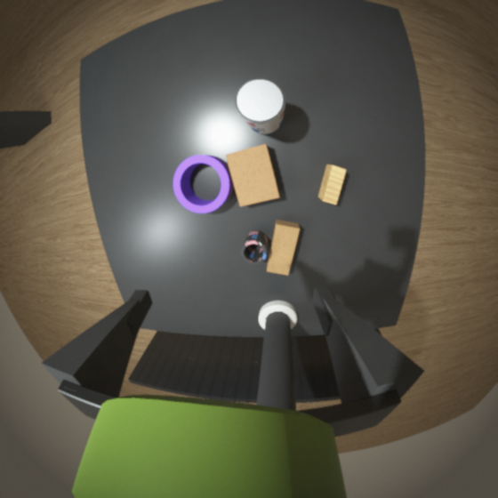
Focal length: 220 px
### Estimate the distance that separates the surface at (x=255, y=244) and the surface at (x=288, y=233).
about 7.6 cm

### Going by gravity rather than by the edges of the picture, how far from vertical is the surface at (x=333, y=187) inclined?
about 90 degrees

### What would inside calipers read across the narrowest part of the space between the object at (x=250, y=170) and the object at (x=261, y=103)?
about 2.2 cm

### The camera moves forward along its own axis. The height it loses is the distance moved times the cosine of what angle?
about 24 degrees

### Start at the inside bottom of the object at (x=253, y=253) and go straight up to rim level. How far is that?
about 5.5 cm

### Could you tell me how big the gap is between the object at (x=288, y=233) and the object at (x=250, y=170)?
about 4.7 cm

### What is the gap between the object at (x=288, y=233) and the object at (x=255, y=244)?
about 0.8 cm

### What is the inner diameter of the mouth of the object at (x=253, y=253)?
about 3.5 cm

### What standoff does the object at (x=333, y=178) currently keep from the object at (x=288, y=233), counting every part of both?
about 6.5 cm

